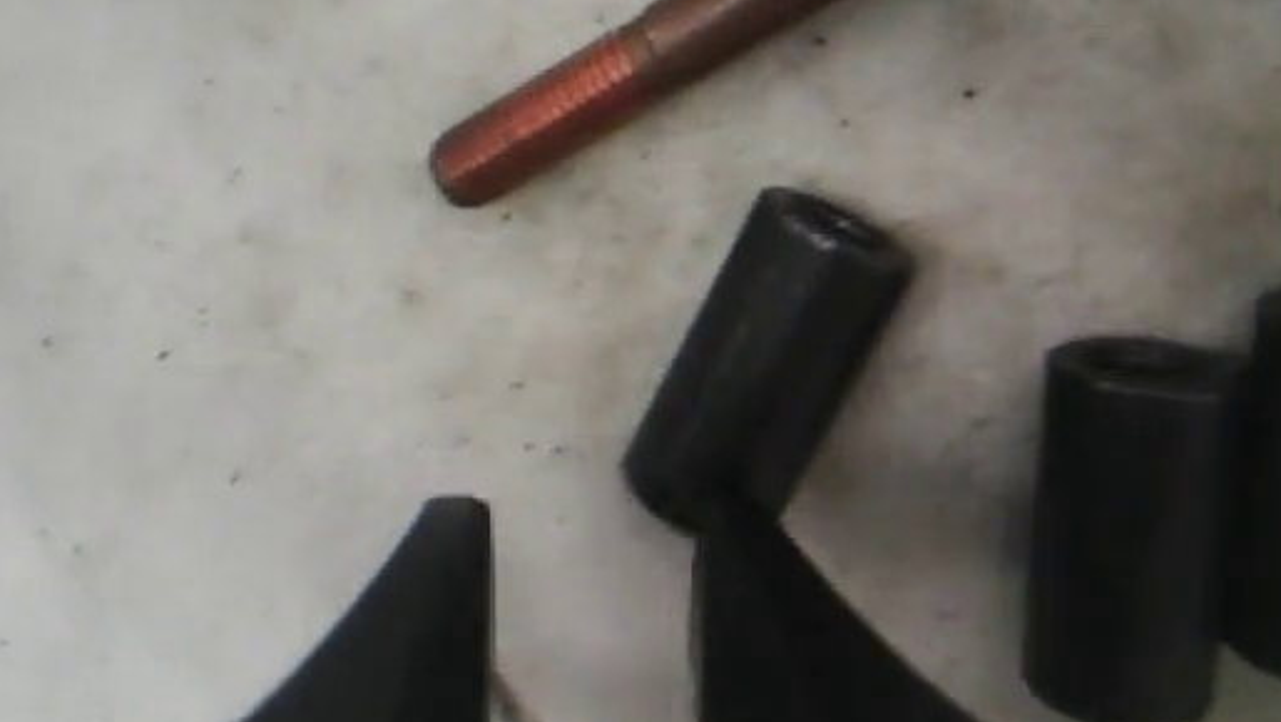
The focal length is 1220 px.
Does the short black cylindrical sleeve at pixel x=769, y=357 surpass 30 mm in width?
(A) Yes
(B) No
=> (B)
